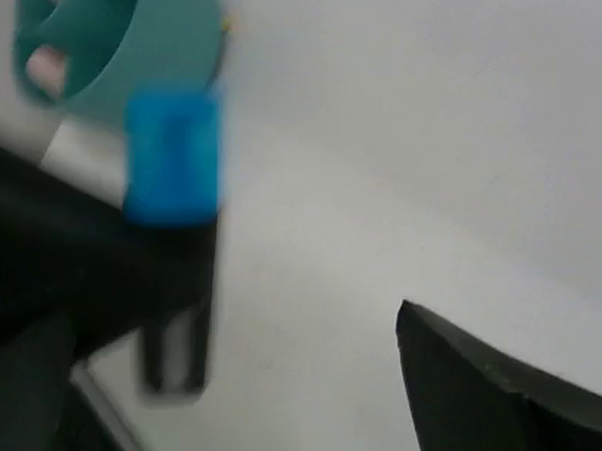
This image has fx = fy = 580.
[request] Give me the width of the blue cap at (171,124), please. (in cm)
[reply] approx. 2.4 centimetres
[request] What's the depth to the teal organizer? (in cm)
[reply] approx. 34.5 centimetres
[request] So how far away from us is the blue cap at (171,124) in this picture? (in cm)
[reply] approx. 15.0 centimetres
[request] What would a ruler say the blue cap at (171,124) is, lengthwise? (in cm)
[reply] approx. 3.7 centimetres
